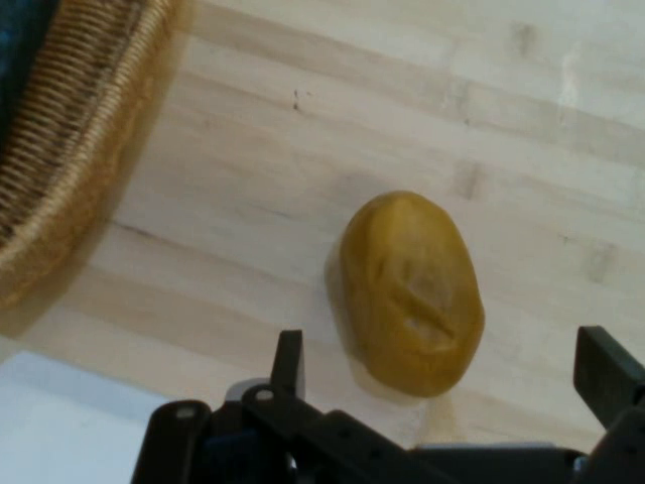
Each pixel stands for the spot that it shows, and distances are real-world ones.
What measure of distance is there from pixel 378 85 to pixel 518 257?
12.2 cm

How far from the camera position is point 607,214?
1.043 feet

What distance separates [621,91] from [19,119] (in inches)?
12.66

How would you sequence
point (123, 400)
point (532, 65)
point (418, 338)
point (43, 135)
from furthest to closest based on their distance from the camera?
1. point (532, 65)
2. point (43, 135)
3. point (123, 400)
4. point (418, 338)

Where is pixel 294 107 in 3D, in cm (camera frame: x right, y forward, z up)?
(-1.6, 33.5, 7.4)

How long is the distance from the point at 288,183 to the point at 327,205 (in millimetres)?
24

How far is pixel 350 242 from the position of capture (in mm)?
272

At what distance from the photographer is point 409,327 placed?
24.4cm

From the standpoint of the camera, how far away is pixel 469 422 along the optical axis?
28.0 cm

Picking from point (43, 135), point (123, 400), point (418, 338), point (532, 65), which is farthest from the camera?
point (532, 65)

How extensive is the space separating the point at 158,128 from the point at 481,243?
0.180 metres

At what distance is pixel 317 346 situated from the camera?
290 millimetres

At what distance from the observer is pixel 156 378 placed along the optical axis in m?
0.284

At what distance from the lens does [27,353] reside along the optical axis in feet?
0.937

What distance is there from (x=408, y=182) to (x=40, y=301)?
0.192m

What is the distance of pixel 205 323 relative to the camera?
29.3 centimetres

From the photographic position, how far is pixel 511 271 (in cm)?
30.6

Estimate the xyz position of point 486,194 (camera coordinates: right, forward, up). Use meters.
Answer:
(0.085, 0.320, 0.025)

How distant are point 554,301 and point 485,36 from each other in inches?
6.25

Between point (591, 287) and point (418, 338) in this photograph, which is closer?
point (418, 338)

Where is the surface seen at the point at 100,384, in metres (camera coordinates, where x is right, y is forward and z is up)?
(-0.102, 0.281, -0.066)

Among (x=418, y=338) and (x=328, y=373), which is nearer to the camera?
(x=418, y=338)

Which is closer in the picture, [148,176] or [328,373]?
[328,373]
